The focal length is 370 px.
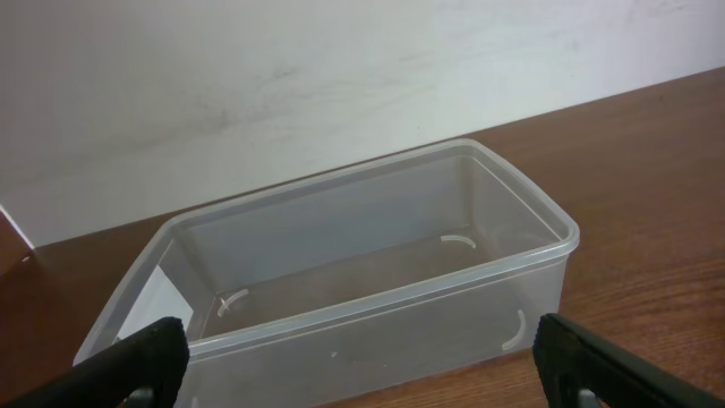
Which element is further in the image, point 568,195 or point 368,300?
point 568,195

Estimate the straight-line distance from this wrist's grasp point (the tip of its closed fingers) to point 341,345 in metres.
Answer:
0.142

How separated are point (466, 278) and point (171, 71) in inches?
20.71

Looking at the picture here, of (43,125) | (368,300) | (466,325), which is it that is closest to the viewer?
(368,300)

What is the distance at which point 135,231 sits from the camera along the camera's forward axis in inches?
23.83

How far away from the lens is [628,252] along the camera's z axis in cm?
32.2

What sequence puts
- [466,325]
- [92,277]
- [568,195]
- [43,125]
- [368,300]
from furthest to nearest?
[43,125] → [92,277] → [568,195] → [466,325] → [368,300]

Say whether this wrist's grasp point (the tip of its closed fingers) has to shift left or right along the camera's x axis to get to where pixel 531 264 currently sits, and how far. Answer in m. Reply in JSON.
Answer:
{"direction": "right", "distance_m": 0.097}

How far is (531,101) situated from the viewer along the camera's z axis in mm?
618

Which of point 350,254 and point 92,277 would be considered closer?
point 350,254

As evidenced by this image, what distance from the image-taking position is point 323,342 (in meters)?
0.222

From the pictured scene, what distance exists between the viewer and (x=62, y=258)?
0.582m

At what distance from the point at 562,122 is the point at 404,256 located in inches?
14.96

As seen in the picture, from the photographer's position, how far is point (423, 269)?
36.6cm

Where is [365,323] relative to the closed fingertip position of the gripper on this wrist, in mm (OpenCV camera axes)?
(1, 36, 122)

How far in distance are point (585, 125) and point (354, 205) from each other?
411 mm

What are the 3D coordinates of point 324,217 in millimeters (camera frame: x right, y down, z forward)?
(-41, 12, 377)

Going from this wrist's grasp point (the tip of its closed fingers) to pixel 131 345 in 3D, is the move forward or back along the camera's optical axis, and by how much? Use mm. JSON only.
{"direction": "back", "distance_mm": 20}

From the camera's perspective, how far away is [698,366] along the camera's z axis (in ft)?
0.754

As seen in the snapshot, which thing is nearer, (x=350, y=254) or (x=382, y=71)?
(x=350, y=254)

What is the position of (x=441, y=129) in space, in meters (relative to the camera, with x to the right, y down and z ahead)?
(0.130, -0.127, 0.624)

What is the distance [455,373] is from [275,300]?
0.193m

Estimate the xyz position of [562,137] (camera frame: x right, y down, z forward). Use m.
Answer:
(0.292, -0.099, 0.539)

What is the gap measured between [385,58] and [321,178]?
0.288 m

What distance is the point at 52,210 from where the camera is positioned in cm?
61.6

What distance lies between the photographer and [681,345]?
24.4 cm

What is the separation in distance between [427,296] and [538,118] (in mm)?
520
